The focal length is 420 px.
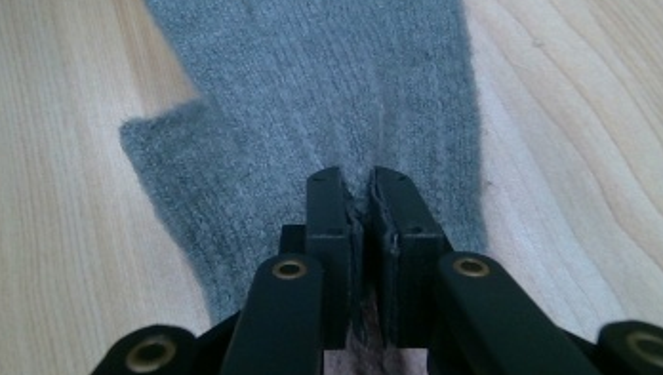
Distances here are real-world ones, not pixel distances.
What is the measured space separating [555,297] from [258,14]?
13.0cm

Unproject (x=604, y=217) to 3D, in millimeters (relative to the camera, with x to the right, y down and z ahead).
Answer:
(93, 10, 144)

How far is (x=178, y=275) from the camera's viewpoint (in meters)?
0.142

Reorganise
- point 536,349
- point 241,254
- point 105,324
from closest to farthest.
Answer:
point 536,349, point 241,254, point 105,324

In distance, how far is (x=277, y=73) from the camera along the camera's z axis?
0.110m

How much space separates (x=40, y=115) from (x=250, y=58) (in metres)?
0.101

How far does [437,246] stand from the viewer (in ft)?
0.243

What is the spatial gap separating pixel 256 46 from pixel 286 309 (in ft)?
0.261

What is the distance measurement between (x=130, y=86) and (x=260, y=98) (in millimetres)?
78

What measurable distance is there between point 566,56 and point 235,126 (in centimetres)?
12.9

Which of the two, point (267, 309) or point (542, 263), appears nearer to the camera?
point (267, 309)

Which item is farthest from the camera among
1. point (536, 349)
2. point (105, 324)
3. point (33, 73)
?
point (33, 73)

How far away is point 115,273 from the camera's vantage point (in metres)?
0.143

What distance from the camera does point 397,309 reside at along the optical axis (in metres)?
0.076

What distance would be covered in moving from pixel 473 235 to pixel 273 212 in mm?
59

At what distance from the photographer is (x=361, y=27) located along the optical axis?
0.114 m

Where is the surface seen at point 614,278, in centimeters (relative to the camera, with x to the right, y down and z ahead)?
(9.3, 3.0, 13.9)

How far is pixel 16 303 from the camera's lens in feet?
0.464

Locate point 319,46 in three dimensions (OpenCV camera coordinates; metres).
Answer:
(-0.003, -0.038, 0.110)

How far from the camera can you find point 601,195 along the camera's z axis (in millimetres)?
145

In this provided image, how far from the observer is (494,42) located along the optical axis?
0.521 feet

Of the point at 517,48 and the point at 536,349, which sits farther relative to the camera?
the point at 517,48

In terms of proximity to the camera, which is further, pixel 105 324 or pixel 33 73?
pixel 33 73
